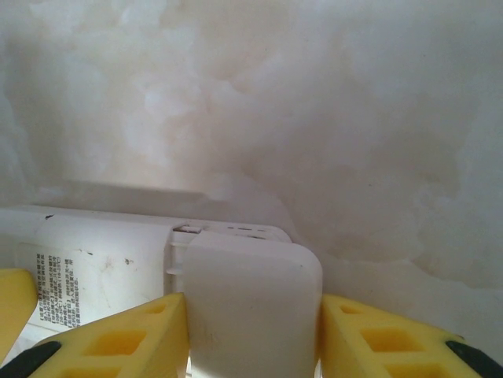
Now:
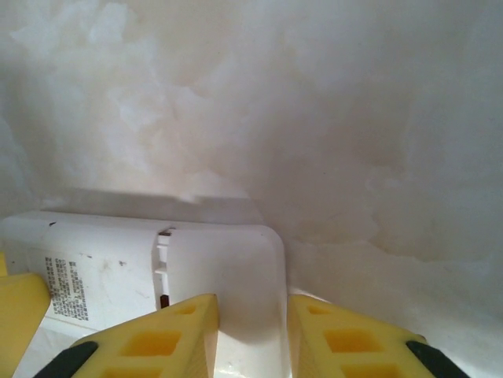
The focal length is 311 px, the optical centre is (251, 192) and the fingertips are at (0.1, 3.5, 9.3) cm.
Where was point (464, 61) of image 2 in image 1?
out of view
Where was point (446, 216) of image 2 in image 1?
[500, 242]
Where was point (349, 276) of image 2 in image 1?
[386, 298]
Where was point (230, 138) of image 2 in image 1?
[268, 139]
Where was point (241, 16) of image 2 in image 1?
[295, 15]
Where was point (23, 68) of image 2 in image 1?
[38, 44]
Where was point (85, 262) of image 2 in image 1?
[84, 260]
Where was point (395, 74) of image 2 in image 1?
[459, 88]
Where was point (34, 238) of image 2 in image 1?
[27, 231]
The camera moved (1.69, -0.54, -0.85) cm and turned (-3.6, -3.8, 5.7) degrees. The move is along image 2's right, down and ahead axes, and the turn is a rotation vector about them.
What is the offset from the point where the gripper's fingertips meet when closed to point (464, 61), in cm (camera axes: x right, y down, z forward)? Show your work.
Match in image 1: out of view, so can't triangulate
Depth by eye ~ 7.5 cm
Right of the camera = (x - centre x) * depth / focal length = (464 - 251) * 7.5 / 311 = 5.1 cm
Down from the camera = (y - centre y) * depth / focal length = (61 - 192) * 7.5 / 311 = -3.2 cm
From the fingertips = (right, down, depth) - fingertips = (5.1, -3.2, 7.5) - (0.1, 3.5, 9.3) = (5.0, -6.7, -1.8) cm
Is that point where the fingertips would close? no
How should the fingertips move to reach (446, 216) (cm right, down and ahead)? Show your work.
Match in image 1: (500, 242)
Lens distortion: small
Without the rotation = (500, 242) rotated by (3.6, 3.8, -5.7) degrees = (537, 197)
Shift in x = 537 - 446 = 91 px
Pixels from centre = 537 - 251 = 286 px
Depth = (focal length * move right - pixels from centre * move ahead) / shift = (311 * 1.69 - 286 * (-0.85)) / 91 = (525.59 - (-243.1)) / 91 = 768.69 / 91 = 8.4 cm
Right of the camera = (x - centre x) * depth / focal length = (446 - 251) * 8.4 / 311 = 5.3 cm
Down from the camera = (y - centre y) * depth / focal length = (216 - 192) * 8.4 / 311 = 0.6 cm
From the fingertips = (right, down, depth) - fingertips = (5.3, 0.6, 8.4) - (0.1, 3.5, 9.3) = (5.2, -2.9, -0.9) cm
Is that point where the fingertips would close? no
